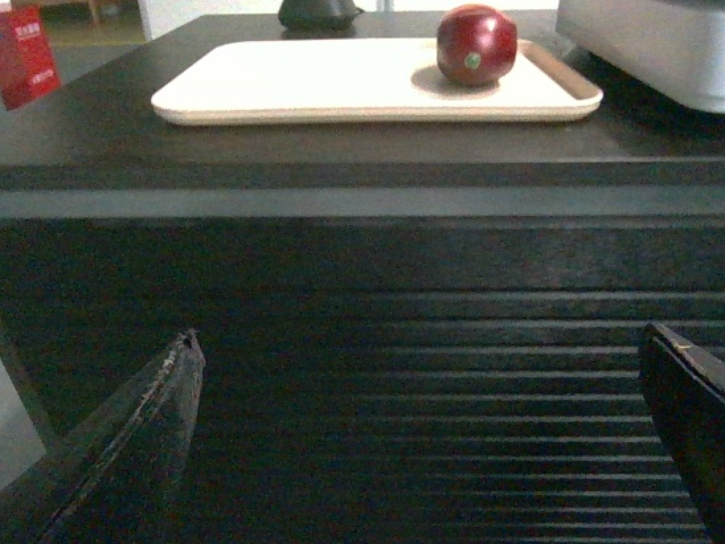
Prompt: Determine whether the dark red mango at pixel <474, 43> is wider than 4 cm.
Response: Yep.

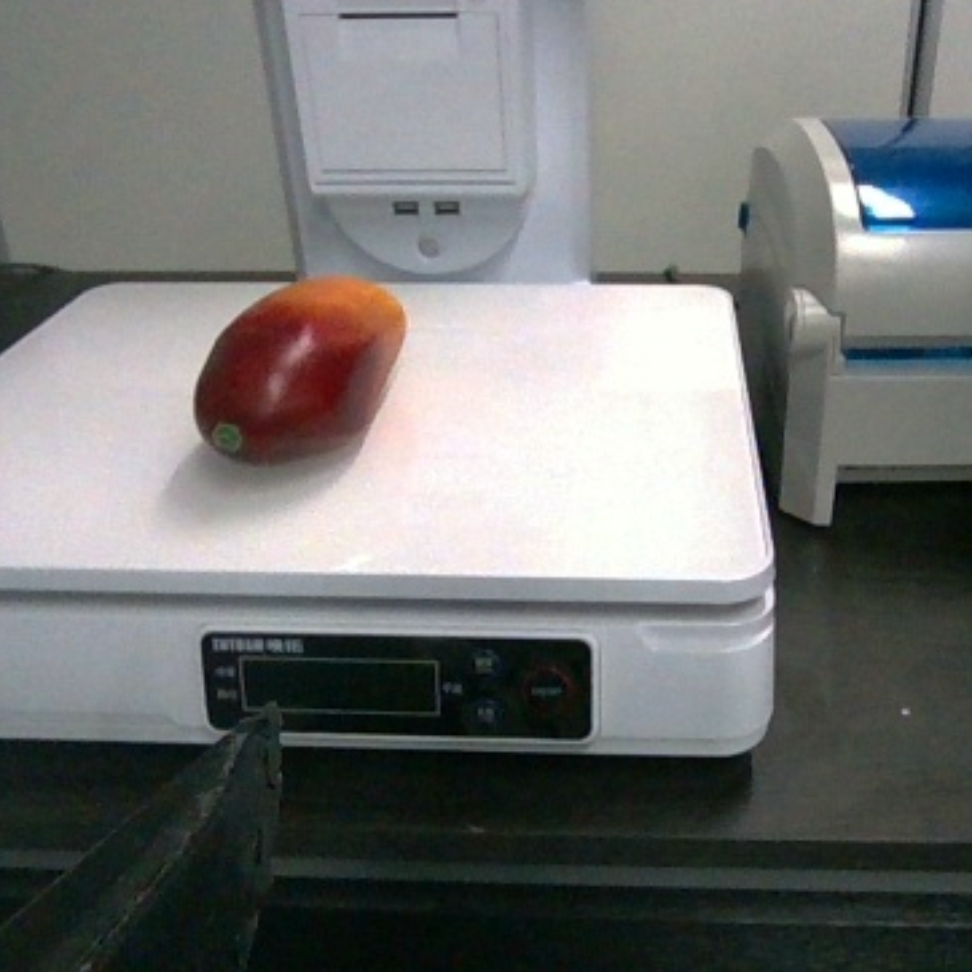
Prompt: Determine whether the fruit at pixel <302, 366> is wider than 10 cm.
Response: Nope.

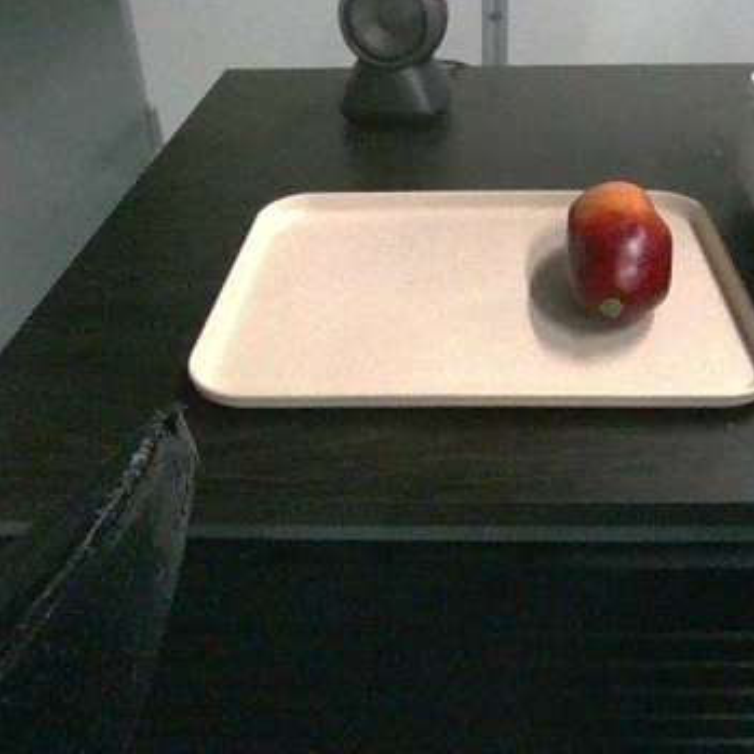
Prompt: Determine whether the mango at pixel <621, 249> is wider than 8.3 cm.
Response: Nope.

